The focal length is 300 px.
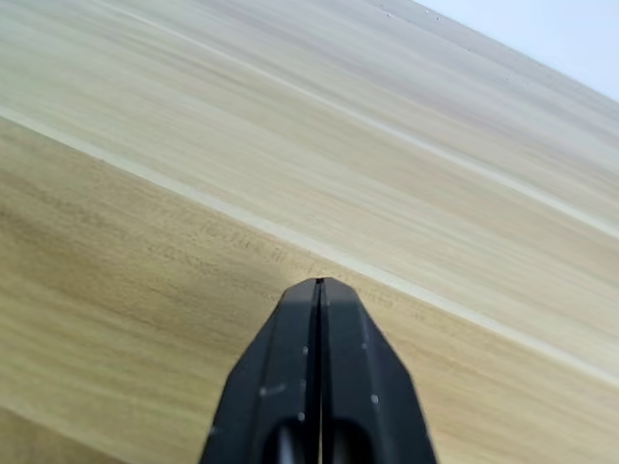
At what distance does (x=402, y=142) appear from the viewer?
190 millimetres

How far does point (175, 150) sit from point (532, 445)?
0.18m

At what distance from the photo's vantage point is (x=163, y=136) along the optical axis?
0.14 meters

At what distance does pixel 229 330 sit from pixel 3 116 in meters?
0.14

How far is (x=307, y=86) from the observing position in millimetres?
200

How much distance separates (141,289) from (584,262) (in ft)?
0.72

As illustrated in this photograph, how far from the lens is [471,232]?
15.3cm

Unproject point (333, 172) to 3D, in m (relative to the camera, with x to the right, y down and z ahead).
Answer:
(0.012, -0.030, 0.154)

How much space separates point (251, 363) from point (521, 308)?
0.13m

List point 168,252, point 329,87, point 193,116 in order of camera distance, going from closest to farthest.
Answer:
point 168,252 < point 193,116 < point 329,87

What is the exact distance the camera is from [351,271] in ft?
0.40

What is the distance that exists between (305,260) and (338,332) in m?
0.06

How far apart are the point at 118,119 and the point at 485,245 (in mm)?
185

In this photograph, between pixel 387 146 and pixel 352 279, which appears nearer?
pixel 352 279

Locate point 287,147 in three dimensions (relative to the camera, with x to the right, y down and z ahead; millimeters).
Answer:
(-11, -44, 157)

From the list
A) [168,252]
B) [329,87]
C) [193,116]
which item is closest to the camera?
[168,252]

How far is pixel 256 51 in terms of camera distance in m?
0.21

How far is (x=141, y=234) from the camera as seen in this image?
4.22 inches

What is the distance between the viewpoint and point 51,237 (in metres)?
0.10

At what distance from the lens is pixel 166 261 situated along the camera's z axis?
4.05 inches

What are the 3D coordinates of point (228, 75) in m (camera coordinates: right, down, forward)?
(-0.048, -0.092, 0.184)

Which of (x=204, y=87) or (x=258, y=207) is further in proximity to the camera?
(x=204, y=87)

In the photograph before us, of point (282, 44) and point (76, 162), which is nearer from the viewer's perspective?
point (76, 162)
